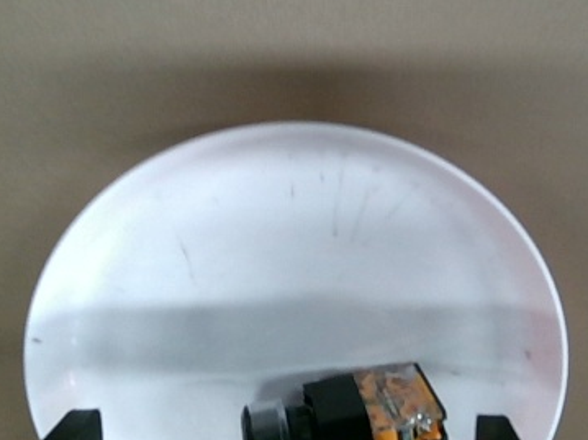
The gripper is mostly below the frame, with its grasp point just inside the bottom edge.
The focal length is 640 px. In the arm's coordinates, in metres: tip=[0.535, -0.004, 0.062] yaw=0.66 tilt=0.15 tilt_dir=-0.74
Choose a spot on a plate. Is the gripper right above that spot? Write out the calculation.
Plate: pixel (269, 257)
Spot straight below the gripper: (300, 316)
Offset right in the image ≈ -0.010 m
Offset up in the image ≈ 0.023 m
Image right, in the arm's axes = (cos(yaw), sin(yaw)) = (cos(0.66), sin(0.66)) = (0.790, 0.613)
Image up, in the arm's axes = (-sin(yaw), cos(yaw)) = (-0.613, 0.790)
Move = offset right · image right + offset up · image up = -0.010 · (0.790, 0.613) + 0.023 · (-0.613, 0.790) = (-0.022, 0.012) m
Target = tip + move = (0.535, -0.004) + (-0.022, 0.012) = (0.513, 0.008) m
Length of the move = √((-0.022)² + 0.012²) = 0.025 m
Lined up (within 0.02 m)? 0.025 ≥ 0.02, so no
